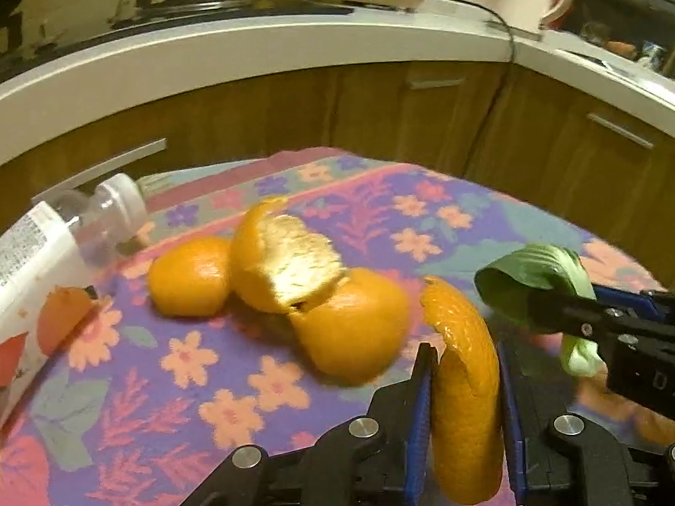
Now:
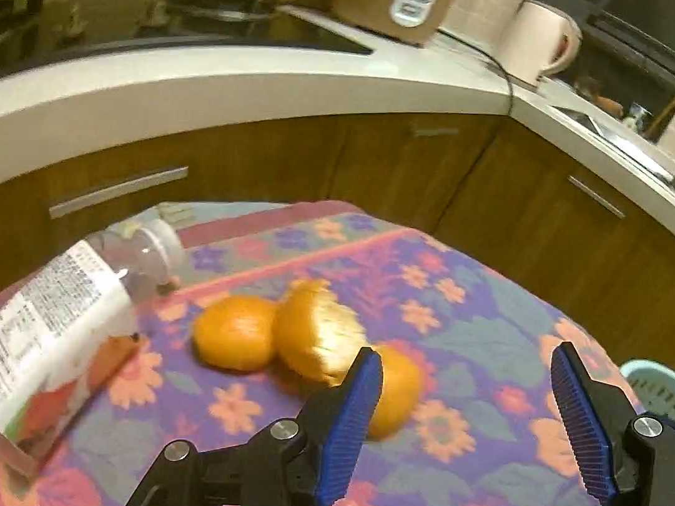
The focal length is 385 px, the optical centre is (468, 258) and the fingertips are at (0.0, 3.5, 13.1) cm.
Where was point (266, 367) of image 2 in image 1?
[226, 310]
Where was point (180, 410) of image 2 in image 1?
[132, 365]
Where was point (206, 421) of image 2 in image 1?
[158, 375]
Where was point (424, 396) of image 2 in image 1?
[421, 326]
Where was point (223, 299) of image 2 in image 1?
[183, 242]
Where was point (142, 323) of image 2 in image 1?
[105, 283]
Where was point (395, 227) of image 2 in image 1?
[388, 163]
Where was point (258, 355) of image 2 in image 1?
[215, 296]
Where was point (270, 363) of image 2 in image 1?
[228, 304]
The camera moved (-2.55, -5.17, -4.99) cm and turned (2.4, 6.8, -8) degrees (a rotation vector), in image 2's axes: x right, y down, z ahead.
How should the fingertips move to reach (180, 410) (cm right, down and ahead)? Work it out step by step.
Match in image 1: (132, 365)
Lens distortion: too large to triangulate
Depth ≈ 15.7 cm
Right of the camera ≈ -16.1 cm
Down from the camera ≈ 8.5 cm
From the fingertips = (right, down, depth) - fingertips = (-16.1, 8.5, 15.7) - (0.0, 3.5, 13.1) = (-16.1, 5.0, 2.6) cm
If I closed now, would that point be between the fingertips? no
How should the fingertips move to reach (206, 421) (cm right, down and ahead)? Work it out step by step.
Match in image 1: (158, 375)
Lens distortion: too large to triangulate
Depth ≈ 16.3 cm
Right of the camera ≈ -14.5 cm
Down from the camera ≈ 9.1 cm
From the fingertips = (right, down, depth) - fingertips = (-14.5, 9.1, 16.3) - (0.0, 3.5, 13.1) = (-14.5, 5.6, 3.2) cm
If I closed now, would that point be between the fingertips? no
